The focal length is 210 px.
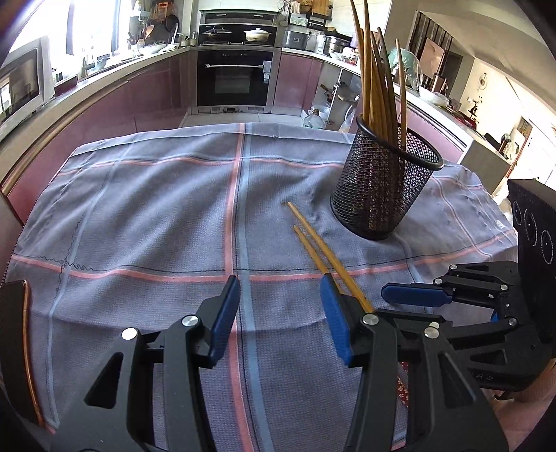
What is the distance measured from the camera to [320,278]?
16.4 cm

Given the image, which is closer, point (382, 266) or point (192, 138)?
point (382, 266)

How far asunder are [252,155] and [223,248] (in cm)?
13.8

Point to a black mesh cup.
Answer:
[382,187]

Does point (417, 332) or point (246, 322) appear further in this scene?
point (246, 322)

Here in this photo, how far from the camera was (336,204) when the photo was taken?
0.21 meters

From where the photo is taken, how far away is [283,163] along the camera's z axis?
0.25 metres

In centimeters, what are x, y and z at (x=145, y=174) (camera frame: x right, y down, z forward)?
(-15.2, -5.7, 20.4)

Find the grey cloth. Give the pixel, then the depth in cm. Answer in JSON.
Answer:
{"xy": [156, 215], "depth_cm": 17.2}

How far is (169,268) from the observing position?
146mm

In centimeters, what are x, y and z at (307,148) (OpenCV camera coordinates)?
(3.9, -10.7, 28.8)

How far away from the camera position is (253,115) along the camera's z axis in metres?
2.08

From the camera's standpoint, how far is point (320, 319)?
14.2 cm

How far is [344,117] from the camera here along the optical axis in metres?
1.58

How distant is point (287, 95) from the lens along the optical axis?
80.54 inches

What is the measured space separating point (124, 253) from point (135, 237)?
17 millimetres

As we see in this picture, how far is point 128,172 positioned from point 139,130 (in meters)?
0.89

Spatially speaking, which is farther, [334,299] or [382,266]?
[382,266]

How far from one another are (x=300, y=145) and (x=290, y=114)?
226.1cm
